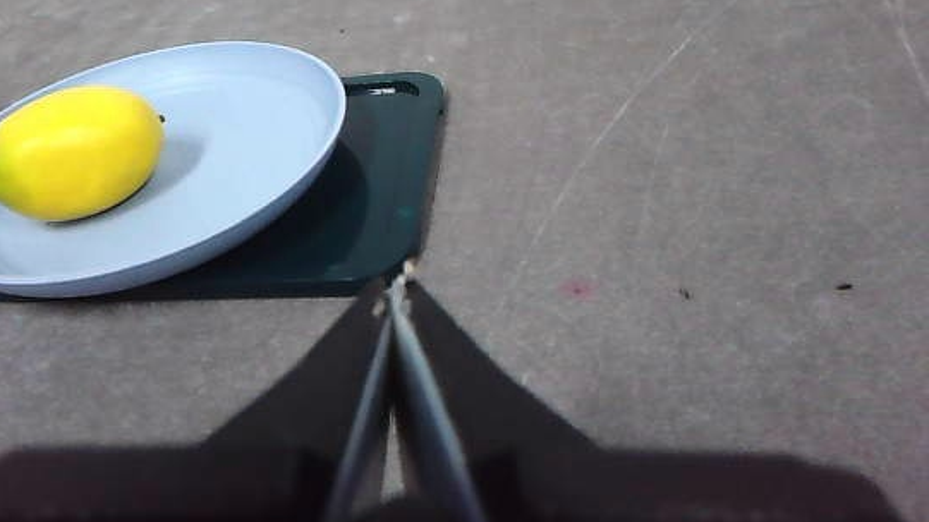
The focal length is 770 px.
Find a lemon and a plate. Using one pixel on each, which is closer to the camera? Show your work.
Lemon: at (72, 153), depth ≈ 33.5 cm
Plate: at (251, 143), depth ≈ 39.3 cm
Compare the depths: 33.5 < 39.3
Closer: lemon
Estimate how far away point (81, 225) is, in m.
0.360
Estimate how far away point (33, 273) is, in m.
0.334
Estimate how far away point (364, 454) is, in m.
0.092
